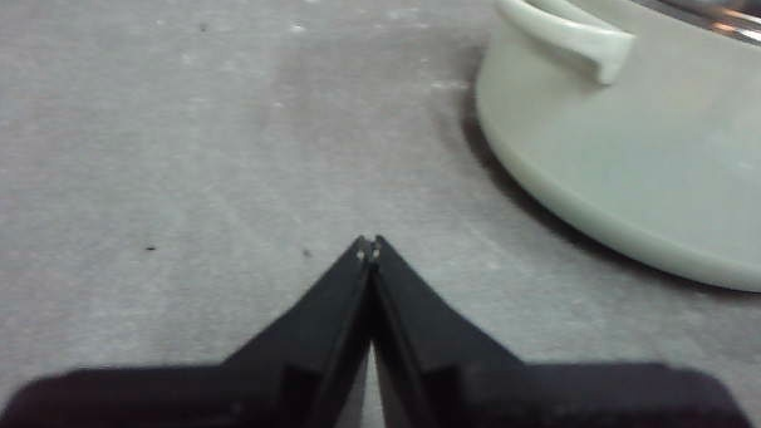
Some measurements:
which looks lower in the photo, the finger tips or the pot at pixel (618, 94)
the finger tips

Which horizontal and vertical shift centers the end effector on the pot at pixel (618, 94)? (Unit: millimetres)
right: 111 / up: 1

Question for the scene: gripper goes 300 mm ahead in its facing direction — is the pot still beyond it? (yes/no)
no

